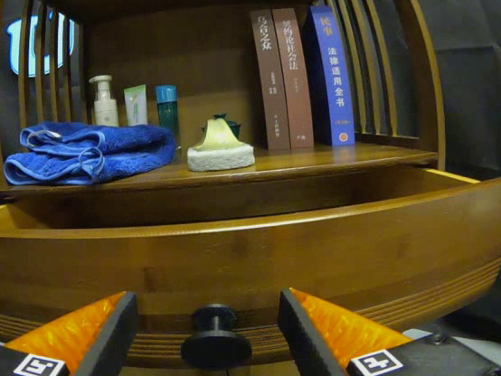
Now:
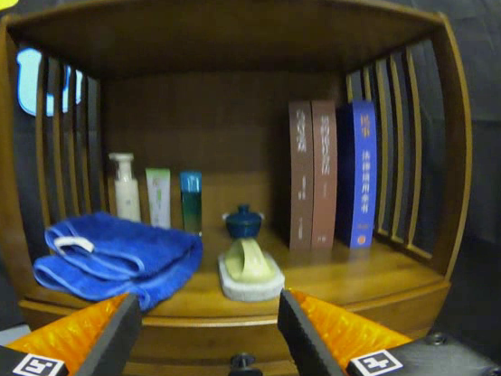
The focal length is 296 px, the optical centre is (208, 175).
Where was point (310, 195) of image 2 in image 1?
[281, 90]
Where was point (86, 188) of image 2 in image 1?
[68, 112]
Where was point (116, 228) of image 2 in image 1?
[89, 127]
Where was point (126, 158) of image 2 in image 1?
[104, 79]
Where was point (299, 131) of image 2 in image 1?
[263, 33]
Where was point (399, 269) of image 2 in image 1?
[384, 152]
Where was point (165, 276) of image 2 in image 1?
[131, 156]
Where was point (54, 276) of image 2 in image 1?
[22, 168]
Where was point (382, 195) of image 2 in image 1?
[360, 98]
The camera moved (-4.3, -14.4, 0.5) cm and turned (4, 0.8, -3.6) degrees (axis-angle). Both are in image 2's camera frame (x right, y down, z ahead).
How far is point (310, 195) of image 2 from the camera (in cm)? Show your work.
In image 1: (281, 90)
Lens distortion: too large to triangulate
Depth ≈ 43.9 cm
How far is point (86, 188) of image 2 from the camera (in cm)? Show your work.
In image 1: (68, 112)
Lens distortion: too large to triangulate
Depth ≈ 50.2 cm
